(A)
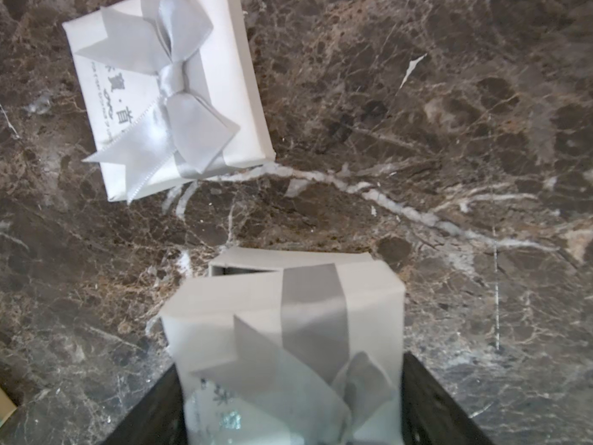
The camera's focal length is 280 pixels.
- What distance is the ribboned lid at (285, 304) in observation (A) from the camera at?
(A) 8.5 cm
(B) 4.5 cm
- A
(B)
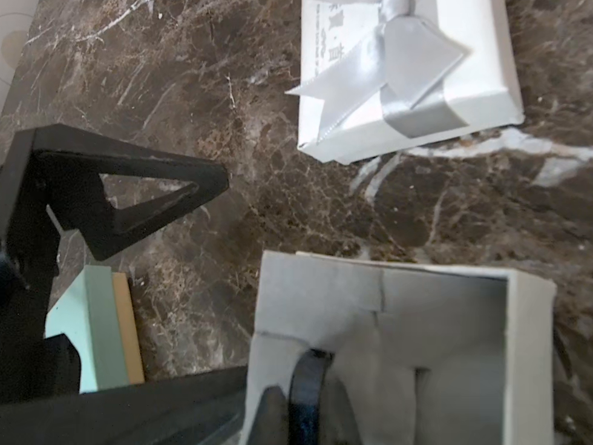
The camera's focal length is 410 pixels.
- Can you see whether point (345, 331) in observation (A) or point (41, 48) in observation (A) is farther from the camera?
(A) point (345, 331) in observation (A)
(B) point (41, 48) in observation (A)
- B
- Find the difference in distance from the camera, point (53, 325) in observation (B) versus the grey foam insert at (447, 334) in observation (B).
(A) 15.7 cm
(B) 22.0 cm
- A
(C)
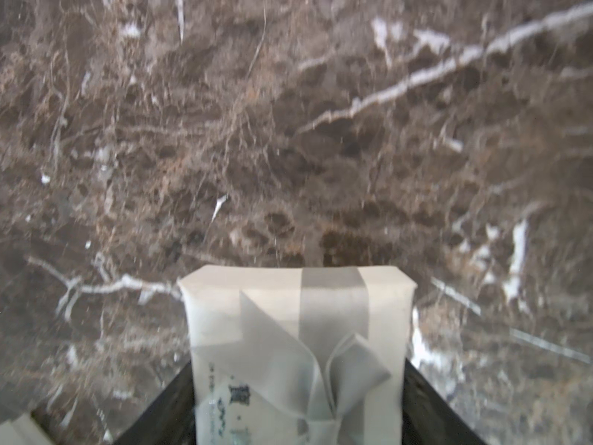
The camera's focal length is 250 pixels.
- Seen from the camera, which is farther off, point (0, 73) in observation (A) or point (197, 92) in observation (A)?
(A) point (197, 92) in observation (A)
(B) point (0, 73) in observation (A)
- B
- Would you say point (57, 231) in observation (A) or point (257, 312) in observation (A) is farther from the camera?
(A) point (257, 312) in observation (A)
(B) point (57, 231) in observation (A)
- B
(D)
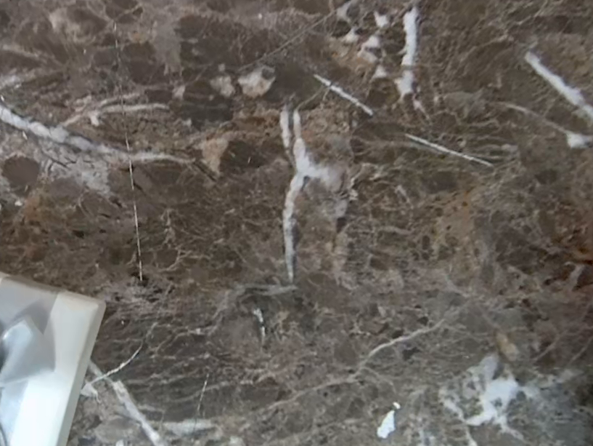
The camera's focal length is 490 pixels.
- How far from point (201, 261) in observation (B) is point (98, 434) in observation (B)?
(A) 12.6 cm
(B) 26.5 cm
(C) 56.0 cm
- A
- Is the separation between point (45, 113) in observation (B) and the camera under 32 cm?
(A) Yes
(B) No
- B
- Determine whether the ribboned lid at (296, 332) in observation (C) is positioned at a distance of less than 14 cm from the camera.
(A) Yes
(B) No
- A
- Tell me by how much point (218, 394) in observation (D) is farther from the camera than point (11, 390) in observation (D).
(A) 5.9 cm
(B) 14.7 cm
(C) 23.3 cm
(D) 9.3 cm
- A
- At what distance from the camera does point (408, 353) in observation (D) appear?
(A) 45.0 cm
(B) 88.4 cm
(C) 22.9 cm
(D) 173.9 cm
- C
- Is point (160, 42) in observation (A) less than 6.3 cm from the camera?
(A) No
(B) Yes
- A
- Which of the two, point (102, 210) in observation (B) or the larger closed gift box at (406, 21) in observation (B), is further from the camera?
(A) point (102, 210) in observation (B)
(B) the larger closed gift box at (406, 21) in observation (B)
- A
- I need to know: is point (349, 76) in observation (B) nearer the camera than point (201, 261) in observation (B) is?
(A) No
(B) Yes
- B
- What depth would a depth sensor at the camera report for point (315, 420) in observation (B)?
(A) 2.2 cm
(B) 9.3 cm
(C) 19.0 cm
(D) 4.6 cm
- B
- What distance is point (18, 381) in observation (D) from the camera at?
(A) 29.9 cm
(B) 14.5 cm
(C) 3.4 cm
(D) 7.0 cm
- B
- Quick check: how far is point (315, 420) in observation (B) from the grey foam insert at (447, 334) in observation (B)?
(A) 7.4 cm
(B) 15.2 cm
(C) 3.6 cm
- C
